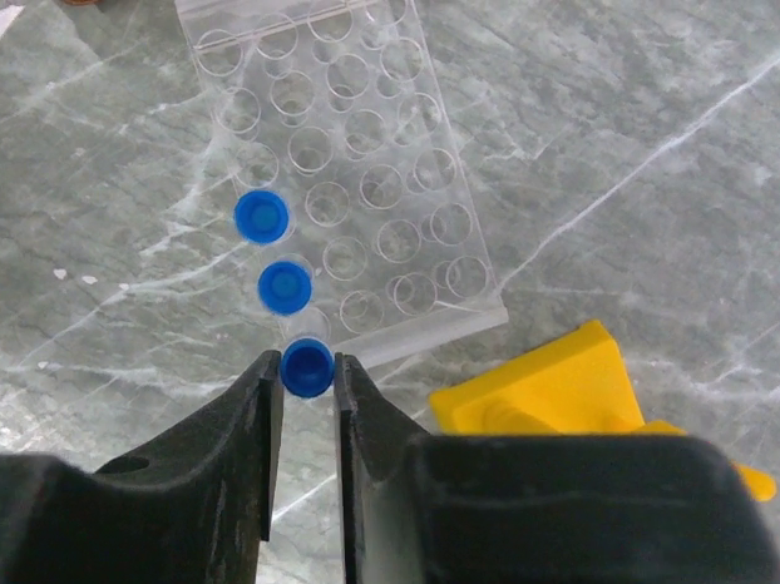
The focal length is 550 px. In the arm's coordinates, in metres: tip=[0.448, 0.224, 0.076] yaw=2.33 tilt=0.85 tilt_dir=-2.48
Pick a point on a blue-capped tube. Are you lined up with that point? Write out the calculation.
Blue-capped tube: at (305, 364)
Where the gripper would land if lowered straight down: (308, 366)
Offset right in the picture ≈ -0.002 m
Offset up in the picture ≈ 0.002 m
Picture right, in the arm's axes = (cos(yaw), sin(yaw)) = (cos(2.33), sin(2.33)) = (-0.688, 0.725)
Picture up, in the arm's axes = (-sin(yaw), cos(yaw)) = (-0.725, -0.688)
Move = offset right · picture right + offset up · picture up = -0.002 · (-0.688, 0.725) + 0.002 · (-0.725, -0.688) = (0.000, -0.003) m
New position = tip + move = (0.448, 0.224) + (0.000, -0.003) = (0.448, 0.221) m
Length of the move = √(0.000² + (-0.003)²) = 0.003 m
Lined up (within 0.02 m)? 0.003 < 0.02, so yes
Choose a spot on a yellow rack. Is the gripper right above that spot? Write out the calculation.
Yellow rack: at (541, 382)
Where the gripper would land if lowered straight down: (308, 366)
Offset right in the picture ≈ 0.092 m
Offset up in the picture ≈ -0.016 m
Picture right, in the arm's axes = (cos(yaw), sin(yaw)) = (cos(2.33), sin(2.33)) = (-0.688, 0.725)
Picture up, in the arm's axes = (-sin(yaw), cos(yaw)) = (-0.725, -0.688)
Move = offset right · picture right + offset up · picture up = 0.092 · (-0.688, 0.725) + (-0.016) · (-0.725, -0.688) = (-0.052, 0.078) m
New position = tip + move = (0.448, 0.224) + (-0.052, 0.078) = (0.396, 0.302) m
Length of the move = √((-0.052)² + 0.078²) = 0.094 m
Lined up (within 0.02 m)? 0.094 ≥ 0.02, so no
